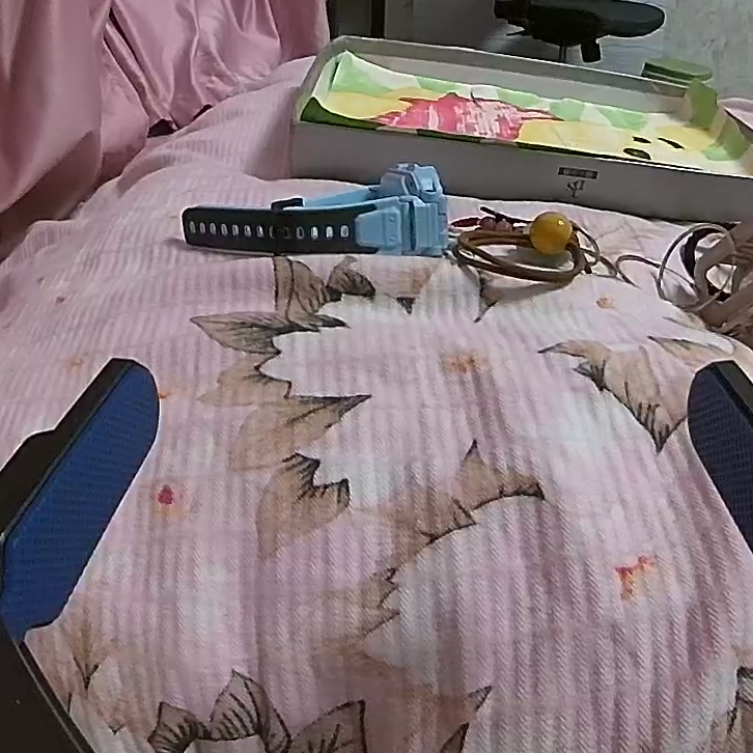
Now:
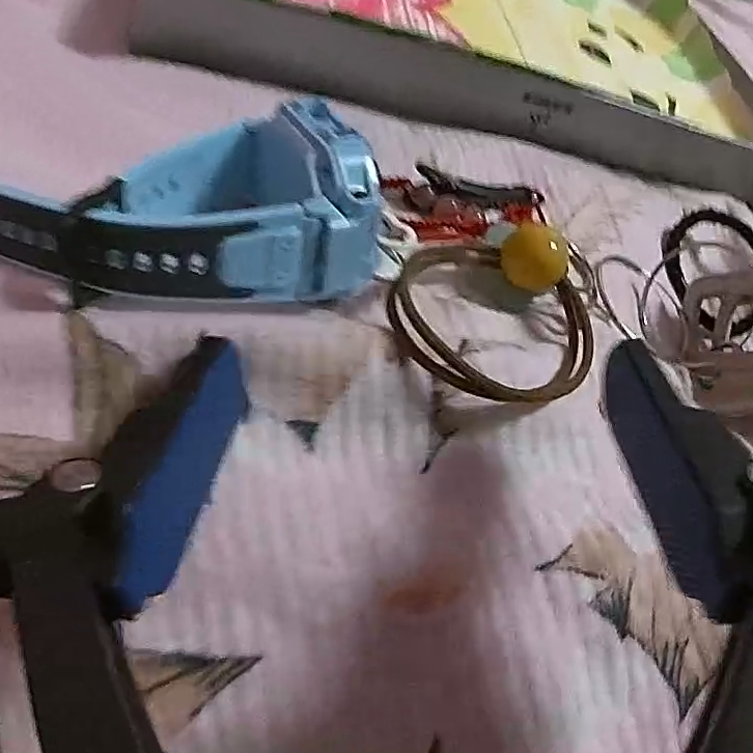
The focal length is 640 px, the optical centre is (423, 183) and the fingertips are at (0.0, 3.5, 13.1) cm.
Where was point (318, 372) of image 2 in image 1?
[413, 270]
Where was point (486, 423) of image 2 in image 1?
[515, 297]
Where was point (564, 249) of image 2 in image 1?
[573, 226]
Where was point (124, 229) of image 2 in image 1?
[304, 213]
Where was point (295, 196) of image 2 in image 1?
[394, 194]
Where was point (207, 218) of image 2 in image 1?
[348, 205]
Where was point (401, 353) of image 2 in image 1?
[460, 262]
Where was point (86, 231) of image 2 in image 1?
[283, 219]
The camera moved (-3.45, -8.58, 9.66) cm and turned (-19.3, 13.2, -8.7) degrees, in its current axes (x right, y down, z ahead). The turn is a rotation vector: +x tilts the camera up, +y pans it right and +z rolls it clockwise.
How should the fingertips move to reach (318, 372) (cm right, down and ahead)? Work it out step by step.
In image 1: (413, 270)
Lens distortion: small
With the camera's turn undone = (413, 270) rotated by (19.3, -13.2, 8.7) degrees = (264, 37)
Shift in y = 37 - 372 = -335 px
Pixels from centre = 37 - 183 = -146 px
Depth = (focal length * move down - pixels from centre * move ahead) / shift = (640 * (-8.58) - (-146) * 9.66) / (-335) = (-5491.2 - (-1410.36)) / (-335) = -4080.84 / (-335) = 12.2 cm
Right of the camera ~ -2.1 cm
Down from the camera ~ 3.8 cm
Offset = (right, down, depth) - fingertips = (-2.1, 3.8, 12.2) - (0.0, 3.5, 13.1) = (-2.1, 0.3, -0.9) cm
Between the fingers? maybe
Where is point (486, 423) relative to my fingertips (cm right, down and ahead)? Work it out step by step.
In image 1: (515, 297)
Lens distortion: small
With the camera's turn undone = (515, 297) rotated by (19.3, -13.2, 8.7) degrees = (364, 80)
Shift in y = 80 - 423 = -343 px
Pixels from centre = 80 - 183 = -103 px
Depth = (focal length * move down - pixels from centre * move ahead) / shift = (640 * (-8.58) - (-103) * 9.66) / (-343) = (-5491.2 - (-994.98)) / (-343) = -4496.22 / (-343) = 13.1 cm
Right of the camera ~ 1.4 cm
Down from the camera ~ 5.2 cm
Offset = (right, down, depth) - fingertips = (1.4, 5.2, 13.1) - (0.0, 3.5, 13.1) = (1.4, 1.7, 0.0) cm
Between the fingers? maybe
